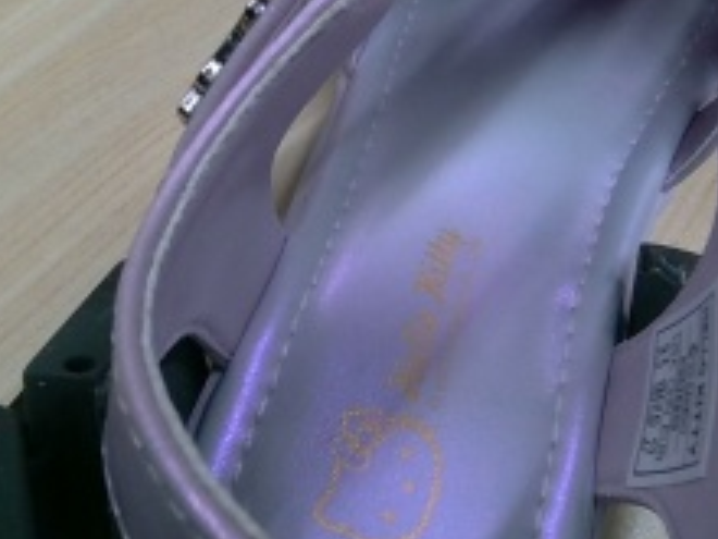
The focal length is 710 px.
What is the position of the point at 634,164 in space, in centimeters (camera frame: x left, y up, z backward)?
(-3.9, 1.5, -10.0)

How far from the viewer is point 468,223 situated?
96 millimetres

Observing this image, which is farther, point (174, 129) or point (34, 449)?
point (174, 129)

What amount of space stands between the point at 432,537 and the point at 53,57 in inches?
4.61

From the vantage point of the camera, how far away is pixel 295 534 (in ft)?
0.260

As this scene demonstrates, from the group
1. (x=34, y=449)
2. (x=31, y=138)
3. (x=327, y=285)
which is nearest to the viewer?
(x=34, y=449)

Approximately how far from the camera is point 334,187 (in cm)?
9.8

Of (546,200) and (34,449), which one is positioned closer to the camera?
(34,449)

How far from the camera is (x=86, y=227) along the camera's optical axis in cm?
12.3

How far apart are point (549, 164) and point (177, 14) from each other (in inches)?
3.57

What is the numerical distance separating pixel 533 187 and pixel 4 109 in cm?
10.0

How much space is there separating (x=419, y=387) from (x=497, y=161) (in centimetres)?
3.4

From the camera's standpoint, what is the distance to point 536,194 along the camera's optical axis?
9.8 cm

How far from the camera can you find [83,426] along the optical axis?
6.8 cm

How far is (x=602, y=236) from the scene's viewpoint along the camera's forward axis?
95 millimetres

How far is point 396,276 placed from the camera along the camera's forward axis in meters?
0.092

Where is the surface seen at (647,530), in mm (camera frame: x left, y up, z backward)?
(-38, -34, -94)

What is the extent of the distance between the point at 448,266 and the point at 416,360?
0.014 meters

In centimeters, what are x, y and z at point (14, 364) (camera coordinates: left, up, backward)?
(5.4, -1.5, -11.0)

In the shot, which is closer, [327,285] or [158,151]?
[327,285]

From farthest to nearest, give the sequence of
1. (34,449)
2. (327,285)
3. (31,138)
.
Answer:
(31,138) → (327,285) → (34,449)

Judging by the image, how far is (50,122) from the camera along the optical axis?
0.133 meters
